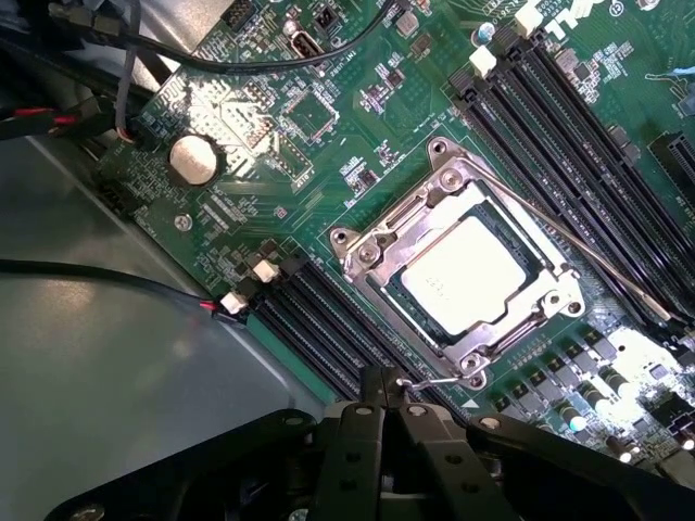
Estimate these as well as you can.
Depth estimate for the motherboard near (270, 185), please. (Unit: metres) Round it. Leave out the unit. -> 0.18
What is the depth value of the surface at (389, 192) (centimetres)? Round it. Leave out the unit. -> 18
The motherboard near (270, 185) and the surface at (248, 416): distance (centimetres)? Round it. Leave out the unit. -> 11
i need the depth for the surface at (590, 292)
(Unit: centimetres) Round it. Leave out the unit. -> 19
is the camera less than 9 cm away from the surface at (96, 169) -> No
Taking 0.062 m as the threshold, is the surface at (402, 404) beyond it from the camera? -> Yes
